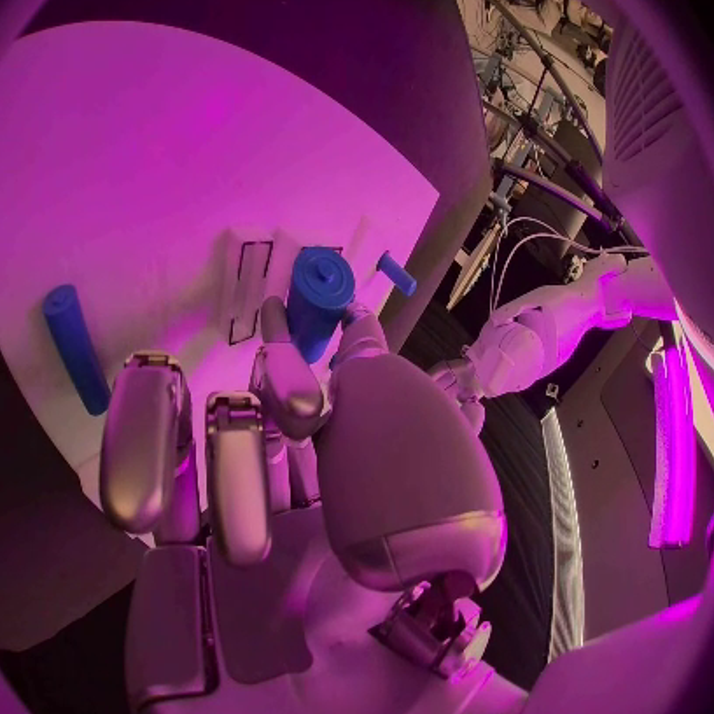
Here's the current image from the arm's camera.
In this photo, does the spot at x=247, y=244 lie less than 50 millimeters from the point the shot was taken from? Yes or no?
No.
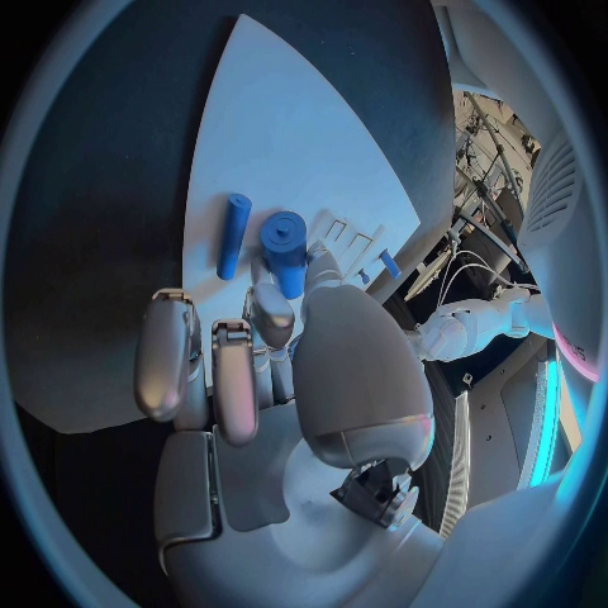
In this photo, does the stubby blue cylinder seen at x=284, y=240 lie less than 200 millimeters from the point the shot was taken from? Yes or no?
Yes.
